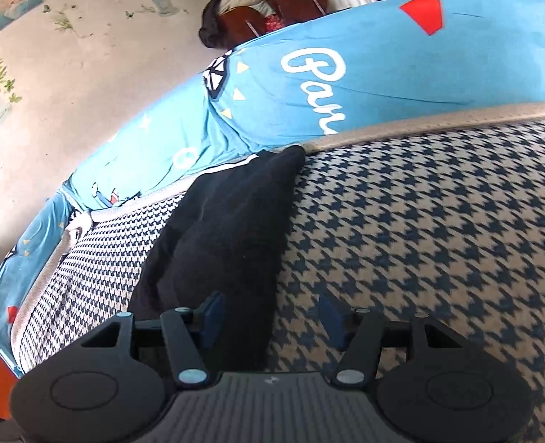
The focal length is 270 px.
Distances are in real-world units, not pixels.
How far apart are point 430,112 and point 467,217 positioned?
18.1 cm

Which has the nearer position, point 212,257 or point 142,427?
point 142,427

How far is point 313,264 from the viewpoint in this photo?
23.3 centimetres

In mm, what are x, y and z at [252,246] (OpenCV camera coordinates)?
(-19, 24, 255)

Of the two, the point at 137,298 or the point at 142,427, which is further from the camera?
the point at 137,298

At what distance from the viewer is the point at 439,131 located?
0.27 m

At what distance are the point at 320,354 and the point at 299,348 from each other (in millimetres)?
19

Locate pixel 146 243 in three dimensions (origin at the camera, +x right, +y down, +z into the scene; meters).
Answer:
(-0.220, 0.036, 0.431)

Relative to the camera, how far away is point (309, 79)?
0.33 m

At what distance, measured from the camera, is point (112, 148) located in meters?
0.57

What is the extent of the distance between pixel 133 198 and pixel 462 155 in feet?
2.21

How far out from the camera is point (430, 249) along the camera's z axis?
18.3cm

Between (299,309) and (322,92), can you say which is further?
(322,92)

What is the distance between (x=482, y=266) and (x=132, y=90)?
5.180 feet

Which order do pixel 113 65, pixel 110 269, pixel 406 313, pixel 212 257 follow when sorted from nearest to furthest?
pixel 406 313 → pixel 212 257 → pixel 110 269 → pixel 113 65

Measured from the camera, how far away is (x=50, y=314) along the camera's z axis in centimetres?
45.1

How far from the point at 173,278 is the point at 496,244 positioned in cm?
31.9

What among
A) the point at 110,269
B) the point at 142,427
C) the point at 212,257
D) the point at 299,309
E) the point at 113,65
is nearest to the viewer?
the point at 142,427

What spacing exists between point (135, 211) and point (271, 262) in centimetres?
47.1

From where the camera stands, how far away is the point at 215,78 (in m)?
0.39

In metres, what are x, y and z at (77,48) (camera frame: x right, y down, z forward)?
(-1.009, -0.921, 0.898)

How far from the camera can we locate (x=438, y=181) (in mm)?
220

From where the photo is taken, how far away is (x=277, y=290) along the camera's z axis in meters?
0.23
